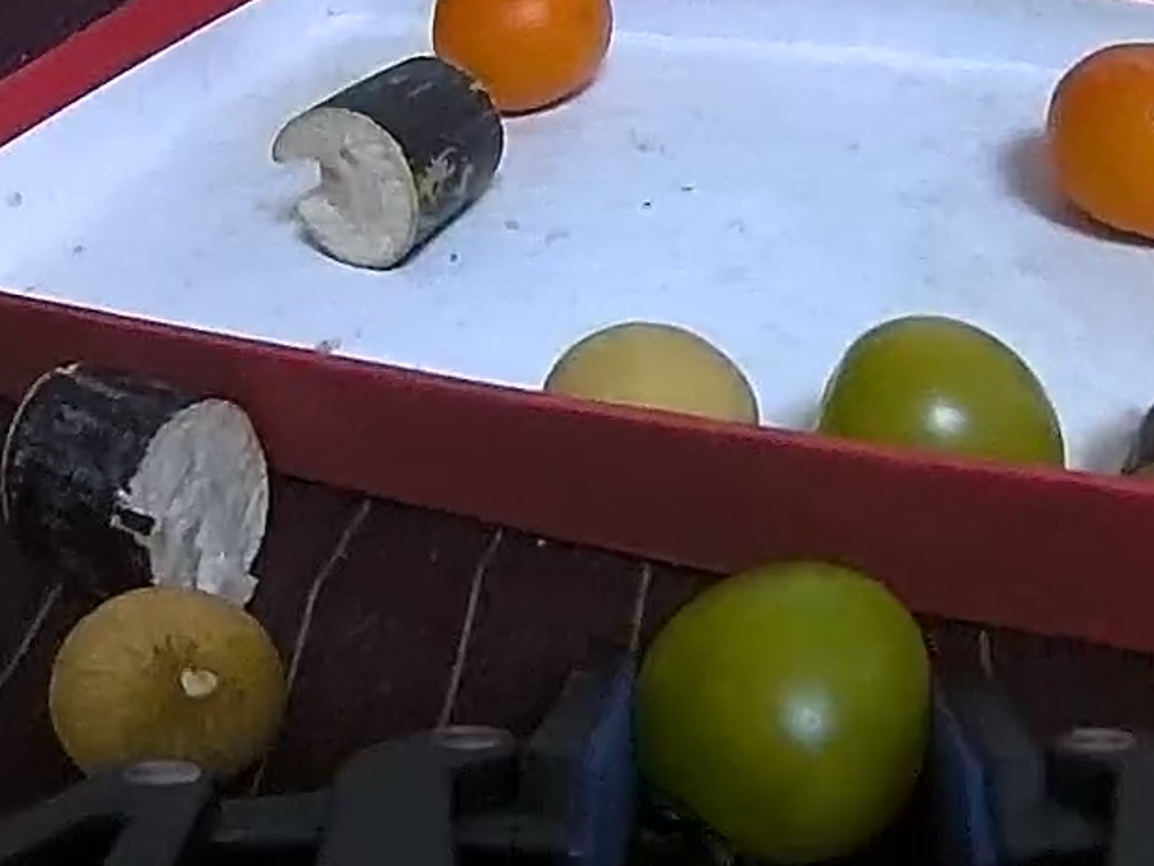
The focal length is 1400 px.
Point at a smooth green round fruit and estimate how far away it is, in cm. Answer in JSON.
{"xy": [785, 691], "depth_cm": 12.5}
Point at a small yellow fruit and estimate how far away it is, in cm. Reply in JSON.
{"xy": [163, 674], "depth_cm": 15.5}
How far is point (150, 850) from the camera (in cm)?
7.5
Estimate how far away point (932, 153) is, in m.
0.294
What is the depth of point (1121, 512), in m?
0.161
